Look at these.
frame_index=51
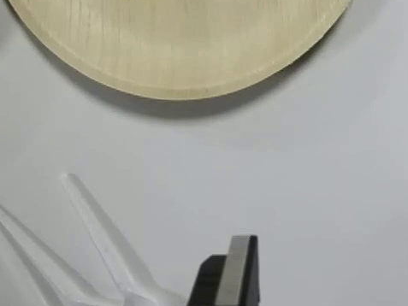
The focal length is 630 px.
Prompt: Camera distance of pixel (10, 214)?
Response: Approximately 19.9 in.

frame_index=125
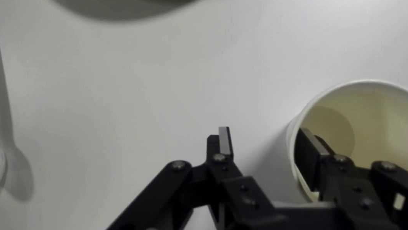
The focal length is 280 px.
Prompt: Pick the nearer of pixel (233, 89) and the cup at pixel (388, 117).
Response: The cup at pixel (388, 117).

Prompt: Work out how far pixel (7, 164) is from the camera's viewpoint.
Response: Approximately 11.1 in.

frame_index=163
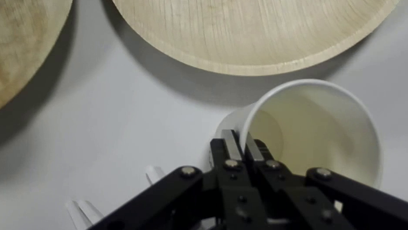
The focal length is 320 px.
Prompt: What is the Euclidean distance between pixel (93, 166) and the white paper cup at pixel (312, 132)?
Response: Approximately 6.9 in.

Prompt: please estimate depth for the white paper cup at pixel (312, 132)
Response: Approximately 8.9 in.

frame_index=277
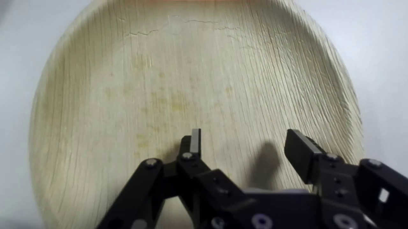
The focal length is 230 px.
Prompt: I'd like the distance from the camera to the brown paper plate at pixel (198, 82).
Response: Approximately 7.5 in.

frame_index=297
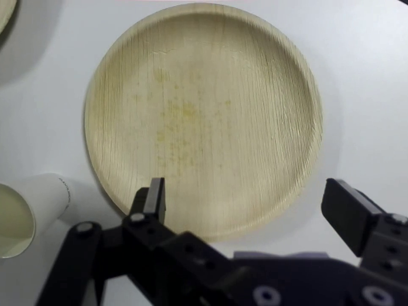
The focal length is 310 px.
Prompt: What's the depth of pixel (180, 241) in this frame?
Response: Approximately 3.8 in.

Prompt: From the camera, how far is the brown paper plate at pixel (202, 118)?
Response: Approximately 13.0 in.

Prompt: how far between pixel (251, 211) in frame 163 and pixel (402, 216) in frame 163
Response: Approximately 1.9 in.

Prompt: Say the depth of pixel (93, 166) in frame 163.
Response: Approximately 10.5 in.

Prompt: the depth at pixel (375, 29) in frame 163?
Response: Approximately 10.8 in.

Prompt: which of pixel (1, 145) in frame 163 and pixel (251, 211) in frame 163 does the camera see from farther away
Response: Pixel (1, 145) in frame 163.

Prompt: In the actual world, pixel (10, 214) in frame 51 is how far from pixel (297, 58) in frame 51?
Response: Approximately 10.0 in.

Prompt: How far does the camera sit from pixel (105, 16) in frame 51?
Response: Approximately 17.2 in.

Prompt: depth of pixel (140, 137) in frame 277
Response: Approximately 7.4 in.

